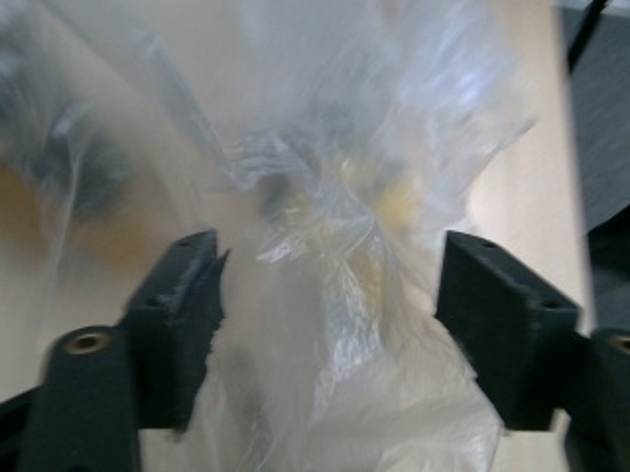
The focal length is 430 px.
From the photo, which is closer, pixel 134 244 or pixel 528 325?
pixel 528 325

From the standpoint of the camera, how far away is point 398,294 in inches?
6.93

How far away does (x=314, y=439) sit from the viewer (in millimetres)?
156

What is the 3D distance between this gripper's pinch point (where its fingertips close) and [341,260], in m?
0.063

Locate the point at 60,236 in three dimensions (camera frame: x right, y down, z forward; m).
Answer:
(-0.105, 0.000, 0.171)

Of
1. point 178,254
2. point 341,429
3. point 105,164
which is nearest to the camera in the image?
point 178,254

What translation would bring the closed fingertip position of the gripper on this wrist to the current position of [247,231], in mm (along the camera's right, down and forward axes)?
(-32, -10, 64)

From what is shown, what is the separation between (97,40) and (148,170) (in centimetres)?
7.2

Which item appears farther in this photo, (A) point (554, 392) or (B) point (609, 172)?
(B) point (609, 172)

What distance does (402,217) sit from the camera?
0.610 ft

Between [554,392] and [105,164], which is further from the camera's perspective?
[105,164]

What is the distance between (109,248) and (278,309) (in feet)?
0.243

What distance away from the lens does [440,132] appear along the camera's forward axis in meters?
0.201

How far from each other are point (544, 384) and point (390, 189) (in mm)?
124

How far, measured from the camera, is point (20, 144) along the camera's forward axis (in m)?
0.178

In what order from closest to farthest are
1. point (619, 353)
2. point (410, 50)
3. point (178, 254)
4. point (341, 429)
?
point (619, 353) < point (178, 254) < point (341, 429) < point (410, 50)

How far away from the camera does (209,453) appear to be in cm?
15.4

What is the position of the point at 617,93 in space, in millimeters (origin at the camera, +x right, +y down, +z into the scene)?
(682, -323, 995)

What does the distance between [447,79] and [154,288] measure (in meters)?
0.185

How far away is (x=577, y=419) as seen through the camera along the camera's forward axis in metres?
0.070

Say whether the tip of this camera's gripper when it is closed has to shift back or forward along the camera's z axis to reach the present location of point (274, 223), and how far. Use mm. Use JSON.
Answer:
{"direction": "forward", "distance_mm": 66}

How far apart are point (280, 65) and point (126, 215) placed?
0.100 m

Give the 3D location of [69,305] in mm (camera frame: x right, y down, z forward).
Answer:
(-97, 28, 163)

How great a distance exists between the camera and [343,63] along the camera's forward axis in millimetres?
205

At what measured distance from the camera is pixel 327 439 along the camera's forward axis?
157 millimetres

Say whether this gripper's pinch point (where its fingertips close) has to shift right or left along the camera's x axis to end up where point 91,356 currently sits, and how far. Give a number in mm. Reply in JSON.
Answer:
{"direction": "left", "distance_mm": 37}

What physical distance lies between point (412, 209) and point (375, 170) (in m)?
0.024
